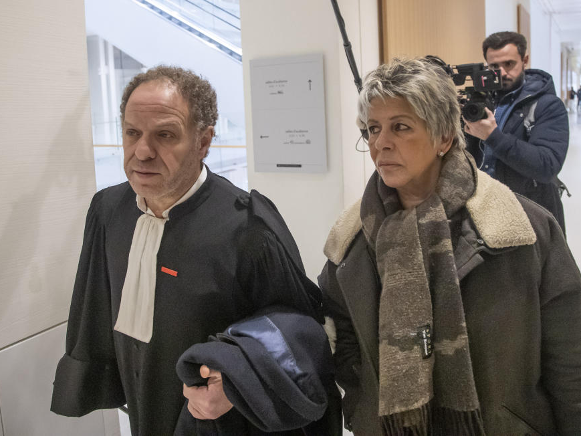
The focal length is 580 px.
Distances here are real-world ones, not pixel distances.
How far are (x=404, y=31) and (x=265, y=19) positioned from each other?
1.00m

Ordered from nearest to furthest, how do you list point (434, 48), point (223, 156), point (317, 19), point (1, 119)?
point (1, 119) < point (317, 19) < point (434, 48) < point (223, 156)

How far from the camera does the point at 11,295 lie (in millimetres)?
1886

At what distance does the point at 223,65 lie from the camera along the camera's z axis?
9358 mm

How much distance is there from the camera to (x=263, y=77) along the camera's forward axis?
3.39 m

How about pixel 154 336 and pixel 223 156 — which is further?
pixel 223 156

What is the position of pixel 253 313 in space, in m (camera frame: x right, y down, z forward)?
(-0.09, 0.24, 1.48)

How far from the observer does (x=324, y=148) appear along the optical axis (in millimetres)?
3231

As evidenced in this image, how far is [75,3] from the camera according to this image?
2.10m

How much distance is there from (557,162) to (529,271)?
1320 millimetres

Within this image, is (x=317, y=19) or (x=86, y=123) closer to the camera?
(x=86, y=123)

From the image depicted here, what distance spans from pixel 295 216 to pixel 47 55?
175 cm

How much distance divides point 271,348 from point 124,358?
51cm

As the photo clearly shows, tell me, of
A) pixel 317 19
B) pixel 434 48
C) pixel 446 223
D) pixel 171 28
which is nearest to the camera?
pixel 446 223

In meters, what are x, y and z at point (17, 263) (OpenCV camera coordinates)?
(-0.88, 0.14, 1.89)

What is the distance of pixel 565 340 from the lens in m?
1.33

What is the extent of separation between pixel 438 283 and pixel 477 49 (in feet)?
17.0

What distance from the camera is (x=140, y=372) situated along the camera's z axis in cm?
155

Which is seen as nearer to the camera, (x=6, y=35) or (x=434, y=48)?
(x=6, y=35)

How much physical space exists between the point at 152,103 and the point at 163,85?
0.21ft

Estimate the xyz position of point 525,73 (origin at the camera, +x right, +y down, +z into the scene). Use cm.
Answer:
(108, -66, 266)

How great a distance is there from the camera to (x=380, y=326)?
135cm

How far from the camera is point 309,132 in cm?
328
